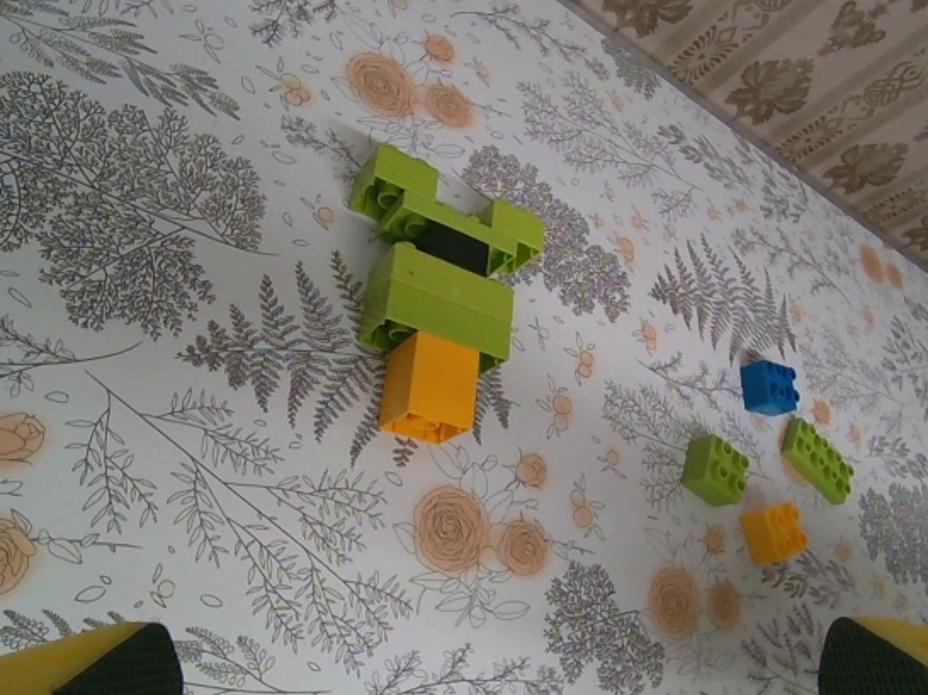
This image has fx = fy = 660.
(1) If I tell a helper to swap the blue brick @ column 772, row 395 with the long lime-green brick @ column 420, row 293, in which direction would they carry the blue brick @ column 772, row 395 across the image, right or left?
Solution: left
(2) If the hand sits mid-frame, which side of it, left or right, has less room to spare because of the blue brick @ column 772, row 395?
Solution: right
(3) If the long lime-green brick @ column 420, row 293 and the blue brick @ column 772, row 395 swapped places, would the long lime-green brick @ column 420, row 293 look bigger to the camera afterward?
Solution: no
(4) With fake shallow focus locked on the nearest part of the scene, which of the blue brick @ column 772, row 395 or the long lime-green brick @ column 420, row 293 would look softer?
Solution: the blue brick
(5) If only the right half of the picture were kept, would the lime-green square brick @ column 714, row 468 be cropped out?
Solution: no
